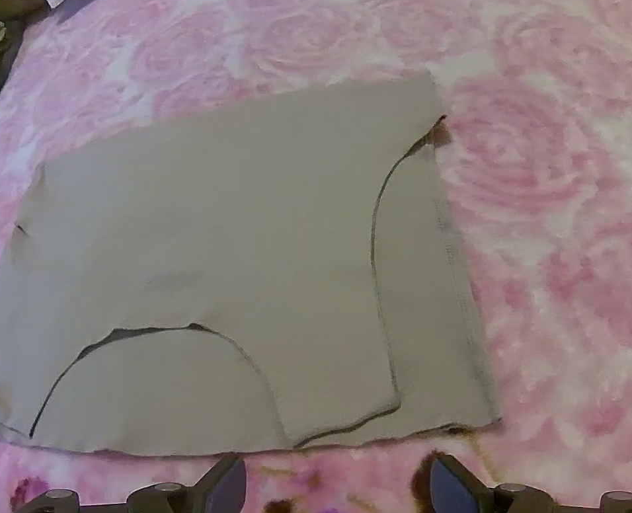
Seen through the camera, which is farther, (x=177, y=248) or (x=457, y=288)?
(x=177, y=248)

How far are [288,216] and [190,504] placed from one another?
0.222m

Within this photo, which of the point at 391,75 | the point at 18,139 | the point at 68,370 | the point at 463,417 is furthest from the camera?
the point at 18,139

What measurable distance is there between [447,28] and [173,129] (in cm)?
23.1

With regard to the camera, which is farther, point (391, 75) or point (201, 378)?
point (391, 75)

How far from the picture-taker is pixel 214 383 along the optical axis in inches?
9.88

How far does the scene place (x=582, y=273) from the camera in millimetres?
223

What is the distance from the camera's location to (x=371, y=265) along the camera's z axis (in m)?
0.260

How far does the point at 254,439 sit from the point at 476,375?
112 mm

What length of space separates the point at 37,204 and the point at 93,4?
42.6 centimetres

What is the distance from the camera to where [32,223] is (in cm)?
38.3

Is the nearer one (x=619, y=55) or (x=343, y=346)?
(x=343, y=346)

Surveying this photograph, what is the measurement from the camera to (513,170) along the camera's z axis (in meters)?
0.268

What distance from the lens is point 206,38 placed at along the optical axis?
45.0 centimetres

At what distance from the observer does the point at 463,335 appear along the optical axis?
22.5 centimetres

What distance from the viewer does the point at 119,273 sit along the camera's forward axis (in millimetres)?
315

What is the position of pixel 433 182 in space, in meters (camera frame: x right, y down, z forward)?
(0.067, -0.044, 0.277)

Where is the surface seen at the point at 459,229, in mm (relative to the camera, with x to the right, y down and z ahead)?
(77, -16, 258)

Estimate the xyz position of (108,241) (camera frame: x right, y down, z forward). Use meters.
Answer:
(-0.150, -0.015, 0.335)

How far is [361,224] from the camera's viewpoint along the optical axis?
0.905ft

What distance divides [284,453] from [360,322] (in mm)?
75

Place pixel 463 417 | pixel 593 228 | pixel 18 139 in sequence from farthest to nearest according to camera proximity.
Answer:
pixel 18 139 → pixel 593 228 → pixel 463 417

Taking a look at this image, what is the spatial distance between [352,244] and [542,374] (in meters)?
0.122
